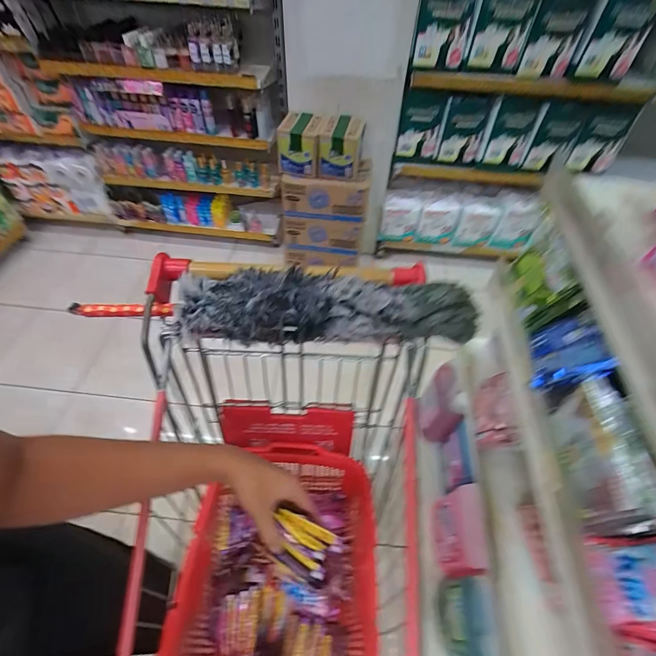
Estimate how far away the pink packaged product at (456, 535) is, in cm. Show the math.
Edge pixels: (461, 485), (470, 575)
True size ≈ 22.9 cm
Size in the image = √((470 - 461)² + (575 - 485)²) = 90 px
Focal length ≈ 350 px
Distance = focal length · true size / size in the image = 350 · 22.9 / 90 = 89.1 cm
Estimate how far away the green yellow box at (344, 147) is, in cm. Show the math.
Edge pixels: (342, 114), (341, 179)
True size ≈ 27.1 cm
Size in the image = √((342 - 341)² + (179 - 114)²) = 65 px
Distance = focal length · true size / size in the image = 350 · 27.1 / 65 = 145.9 cm
